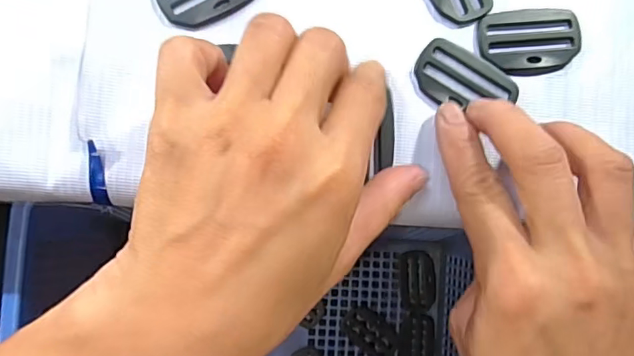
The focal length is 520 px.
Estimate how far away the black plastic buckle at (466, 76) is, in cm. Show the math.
Endpoints: (424, 49), (514, 102)
True size ≈ 4.6 cm
Apparent size = sqrt((514 - 424)^2 + (102 - 49)^2) = 104 px
Distance = focal length * true size / apparent size = 520 * 4.6 / 104 = 23.0 cm
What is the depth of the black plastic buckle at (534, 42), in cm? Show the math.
Endpoints: (476, 45), (581, 38)
True size ≈ 4.6 cm
Apparent size = sqrt((581 - 476)^2 + (45 - 38)^2) = 105 px
Distance = focal length * true size / apparent size = 520 * 4.6 / 105 = 22.8 cm
